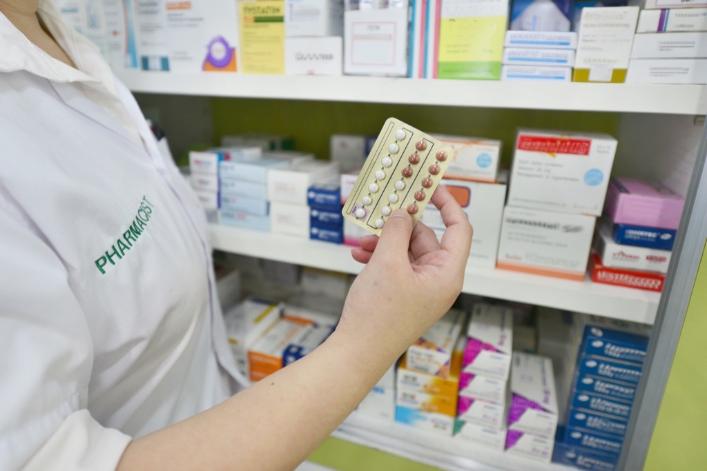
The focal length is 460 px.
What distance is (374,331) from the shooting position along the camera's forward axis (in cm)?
44

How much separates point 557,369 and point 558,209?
438 mm

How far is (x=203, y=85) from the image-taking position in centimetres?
92

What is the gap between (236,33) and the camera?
892 mm

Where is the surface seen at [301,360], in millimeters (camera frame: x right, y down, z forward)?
(-51, 122, 446)

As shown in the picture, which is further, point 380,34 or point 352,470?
point 352,470

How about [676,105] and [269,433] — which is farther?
[676,105]

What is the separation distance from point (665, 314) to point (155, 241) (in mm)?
714

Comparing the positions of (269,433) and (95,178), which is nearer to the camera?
(269,433)

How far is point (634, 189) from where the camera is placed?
31.2 inches

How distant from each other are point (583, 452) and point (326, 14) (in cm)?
94

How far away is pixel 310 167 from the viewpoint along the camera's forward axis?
992 millimetres

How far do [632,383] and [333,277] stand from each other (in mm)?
690

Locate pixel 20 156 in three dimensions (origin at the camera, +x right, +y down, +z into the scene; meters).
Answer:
(-0.32, -0.08, 0.44)

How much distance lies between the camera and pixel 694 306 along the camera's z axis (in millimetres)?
628

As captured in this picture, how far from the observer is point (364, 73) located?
0.82 metres

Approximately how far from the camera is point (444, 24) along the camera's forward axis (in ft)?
2.49

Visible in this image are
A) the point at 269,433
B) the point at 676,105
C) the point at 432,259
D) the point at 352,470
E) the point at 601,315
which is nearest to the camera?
the point at 269,433

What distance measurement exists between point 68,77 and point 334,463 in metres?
0.84

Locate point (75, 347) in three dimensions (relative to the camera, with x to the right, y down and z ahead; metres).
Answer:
(-0.26, 0.10, 0.43)

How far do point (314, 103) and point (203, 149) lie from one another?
0.32m

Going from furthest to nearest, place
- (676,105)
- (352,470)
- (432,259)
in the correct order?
(352,470)
(676,105)
(432,259)

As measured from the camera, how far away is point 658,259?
75 centimetres
